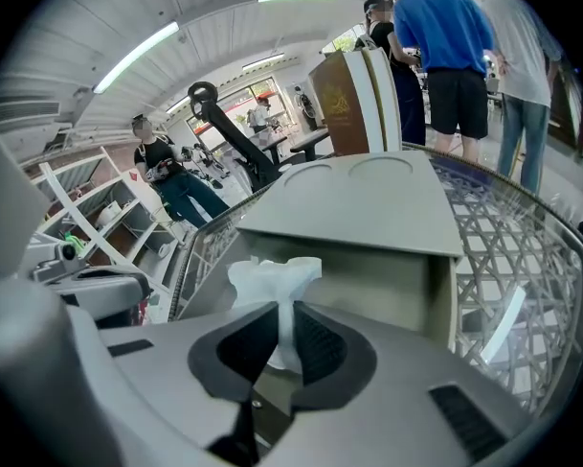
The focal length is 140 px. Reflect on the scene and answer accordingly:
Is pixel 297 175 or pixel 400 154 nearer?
pixel 400 154

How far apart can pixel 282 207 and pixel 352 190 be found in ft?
0.292

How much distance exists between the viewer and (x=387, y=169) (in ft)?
0.513

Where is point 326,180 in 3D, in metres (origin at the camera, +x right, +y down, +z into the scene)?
(0.049, -0.073, 0.190)

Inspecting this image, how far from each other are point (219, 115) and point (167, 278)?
2059 mm

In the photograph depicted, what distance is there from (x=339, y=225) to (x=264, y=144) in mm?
1557

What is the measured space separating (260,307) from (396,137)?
0.367 meters

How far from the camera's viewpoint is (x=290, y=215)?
0.551 ft

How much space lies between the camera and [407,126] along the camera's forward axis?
76.8 centimetres

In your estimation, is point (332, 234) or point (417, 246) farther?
point (332, 234)

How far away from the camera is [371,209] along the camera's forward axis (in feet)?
0.413

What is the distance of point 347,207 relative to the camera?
0.140 metres

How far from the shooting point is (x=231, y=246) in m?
0.189

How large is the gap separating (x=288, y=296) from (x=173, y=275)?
2214 mm

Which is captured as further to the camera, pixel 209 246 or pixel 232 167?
pixel 232 167

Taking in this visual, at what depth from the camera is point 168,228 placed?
71.25 inches

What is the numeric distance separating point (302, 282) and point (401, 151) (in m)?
0.229

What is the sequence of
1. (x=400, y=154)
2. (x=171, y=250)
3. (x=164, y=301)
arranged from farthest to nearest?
1. (x=171, y=250)
2. (x=164, y=301)
3. (x=400, y=154)

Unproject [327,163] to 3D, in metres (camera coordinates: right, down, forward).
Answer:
(0.061, -0.117, 0.225)

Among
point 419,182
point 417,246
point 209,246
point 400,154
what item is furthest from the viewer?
point 209,246

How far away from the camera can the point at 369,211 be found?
0.125 m

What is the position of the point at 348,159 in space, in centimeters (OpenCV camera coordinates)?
(9.2, -11.7, 20.7)

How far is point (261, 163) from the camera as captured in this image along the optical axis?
0.682m
